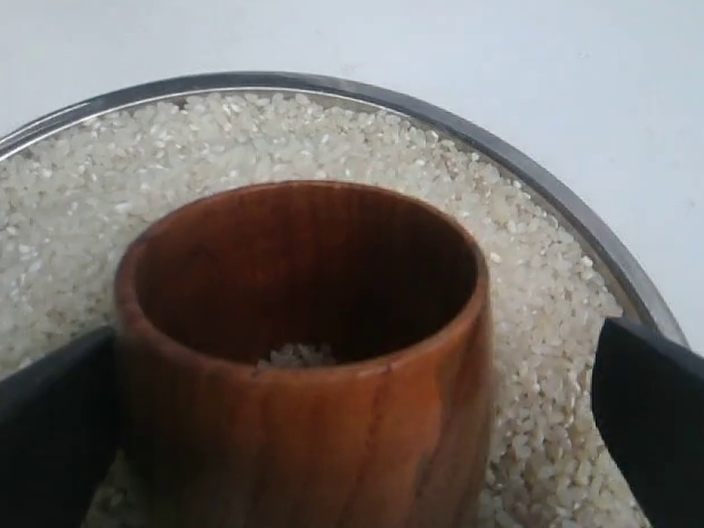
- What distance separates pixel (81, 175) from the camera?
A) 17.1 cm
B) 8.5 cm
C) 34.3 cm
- A
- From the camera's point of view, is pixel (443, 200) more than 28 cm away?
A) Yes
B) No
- B
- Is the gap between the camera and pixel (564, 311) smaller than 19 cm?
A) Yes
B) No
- A
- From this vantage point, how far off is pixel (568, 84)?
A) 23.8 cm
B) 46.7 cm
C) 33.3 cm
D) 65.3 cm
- A
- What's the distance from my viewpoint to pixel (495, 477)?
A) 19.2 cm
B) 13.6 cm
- B
